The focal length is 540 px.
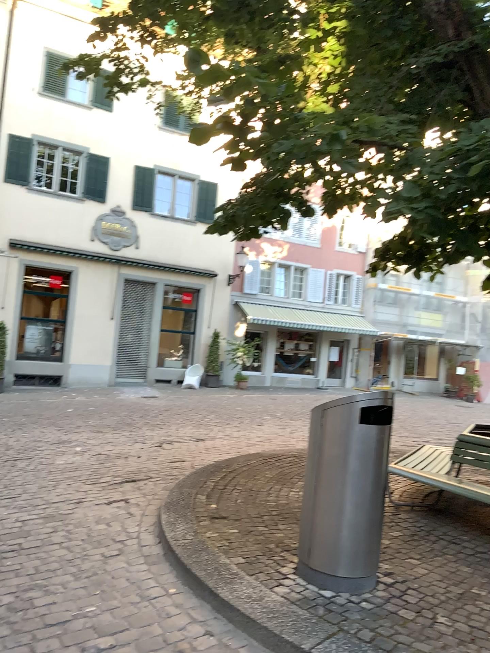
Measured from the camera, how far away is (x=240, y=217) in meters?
4.43

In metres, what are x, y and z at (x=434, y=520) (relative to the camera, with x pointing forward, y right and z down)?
(4.47, 1.56, 1.66)

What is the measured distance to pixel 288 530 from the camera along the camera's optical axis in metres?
4.05

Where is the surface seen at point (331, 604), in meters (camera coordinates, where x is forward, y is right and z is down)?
(2.92, 0.47, 1.53)

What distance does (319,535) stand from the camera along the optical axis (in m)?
3.26

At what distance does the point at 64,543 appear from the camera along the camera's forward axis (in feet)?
12.6

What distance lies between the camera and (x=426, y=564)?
3.59m

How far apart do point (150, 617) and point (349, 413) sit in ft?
5.17

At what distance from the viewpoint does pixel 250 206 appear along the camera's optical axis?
14.6ft

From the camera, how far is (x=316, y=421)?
331 centimetres

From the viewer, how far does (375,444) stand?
3.16 m

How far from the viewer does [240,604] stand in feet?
9.57

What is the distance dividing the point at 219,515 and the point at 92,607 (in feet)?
4.80

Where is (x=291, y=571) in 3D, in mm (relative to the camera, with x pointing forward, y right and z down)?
(3291, 284, 1528)
